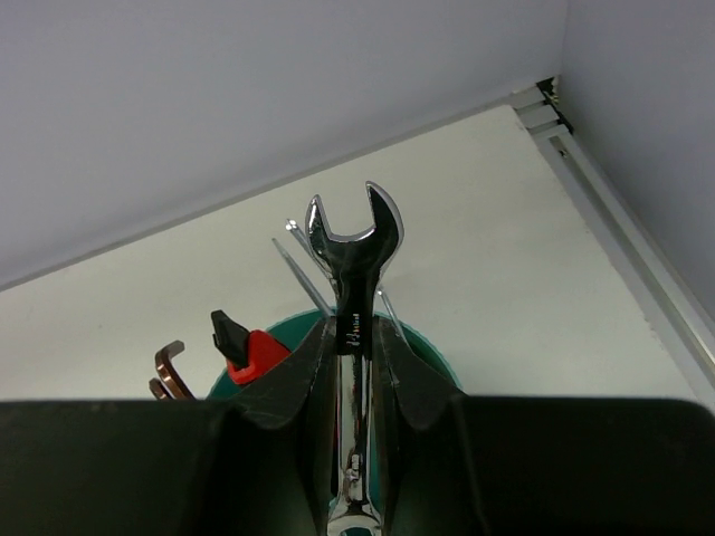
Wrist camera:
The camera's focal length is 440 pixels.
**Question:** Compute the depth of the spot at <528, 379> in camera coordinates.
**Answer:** 29.1 cm.

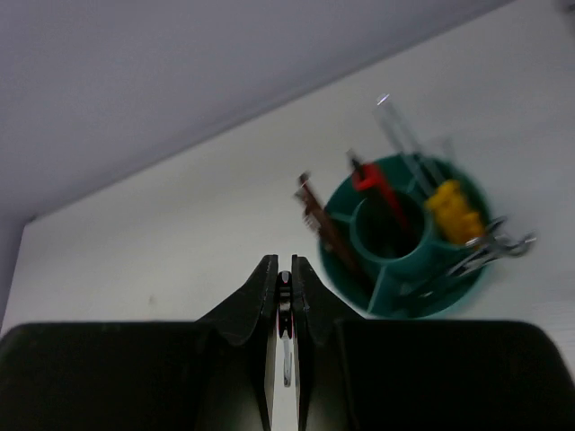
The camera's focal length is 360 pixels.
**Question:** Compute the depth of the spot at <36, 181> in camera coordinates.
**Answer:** 73.8 cm.

